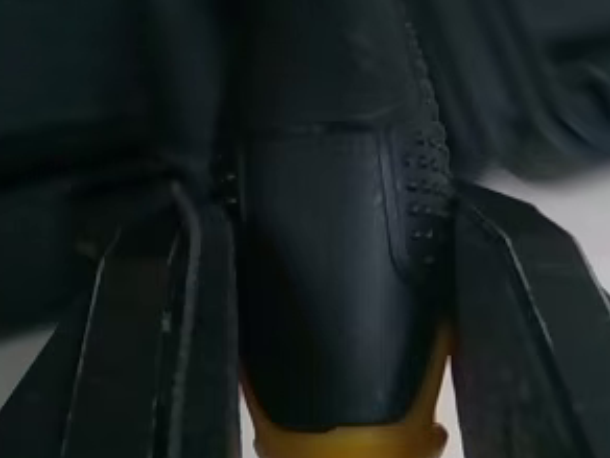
Q: Pick the nearer of the spot at x=178, y=339 and the spot at x=439, y=346. Answer in a sentence.
A: The nearer to the camera, of the spot at x=178, y=339 and the spot at x=439, y=346, is the spot at x=178, y=339.
Q: The spot at x=410, y=433 — depth? Answer in a sentence.
A: As far as I can tell, the spot at x=410, y=433 is 8.5 centimetres from the camera.
Q: Need to know the nearer one: the spot at x=416, y=210 or the spot at x=30, y=427. Answer in a sentence.
A: In the comparison between the spot at x=416, y=210 and the spot at x=30, y=427, the closer to the camera is the spot at x=30, y=427.
Q: What's the distance to the spot at x=218, y=124 from the camera position? Tell me briefly.
A: The depth at the spot at x=218, y=124 is 9.4 centimetres.
Q: please estimate depth for the spot at x=285, y=287
Answer in a sentence.
A: The camera sees the spot at x=285, y=287 at a depth of 8.5 centimetres.
Q: Tell me the distance between the spot at x=30, y=427 and the spot at x=410, y=433. Answer in a sentence.
A: The Euclidean distance from the spot at x=30, y=427 to the spot at x=410, y=433 measures 3.9 centimetres.
